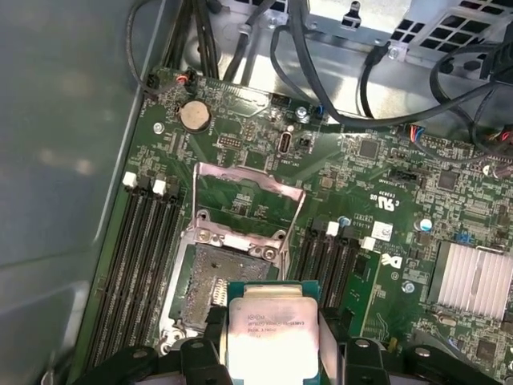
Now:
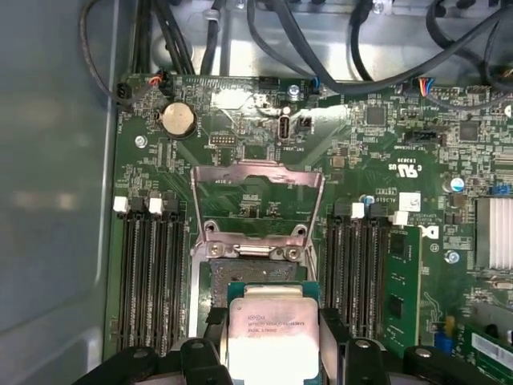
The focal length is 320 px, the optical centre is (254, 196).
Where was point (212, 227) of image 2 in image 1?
[204, 216]
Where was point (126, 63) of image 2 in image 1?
[159, 57]
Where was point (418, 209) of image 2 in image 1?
[387, 239]
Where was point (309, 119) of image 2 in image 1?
[308, 140]
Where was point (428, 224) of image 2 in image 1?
[394, 254]
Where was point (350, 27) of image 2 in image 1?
[364, 66]
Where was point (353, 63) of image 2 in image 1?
[359, 98]
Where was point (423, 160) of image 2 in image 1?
[402, 197]
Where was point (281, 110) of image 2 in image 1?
[286, 127]
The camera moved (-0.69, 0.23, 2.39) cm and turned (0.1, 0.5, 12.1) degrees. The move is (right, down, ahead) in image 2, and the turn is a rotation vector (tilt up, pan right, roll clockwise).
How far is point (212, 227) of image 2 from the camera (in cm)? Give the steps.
In image 1: (204, 216)
Lens distortion: small
Without the rotation = (204, 216) rotated by (-0.1, -0.5, -12.1) degrees = (207, 227)
Parallax in x = 207 − 212 = -5 px, too small to triangulate
Depth ≈ 19.5 cm
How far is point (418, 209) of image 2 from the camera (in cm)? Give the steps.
In image 1: (387, 239)
Lens distortion: small
Without the rotation = (387, 239) rotated by (-0.1, -0.5, -12.1) degrees = (390, 211)
Parallax in x = 390 − 418 = -28 px
Pixels from centre = 390 − 254 = 136 px
Depth = (focal length × move right − pixels from centre × move ahead) ÷ parallax = (320 × (-0.69) − 136 × 2.39) ÷ (-28) = (-220.8 − 325.04) ÷ (-28) = -545.84 ÷ (-28) = 19.5 cm
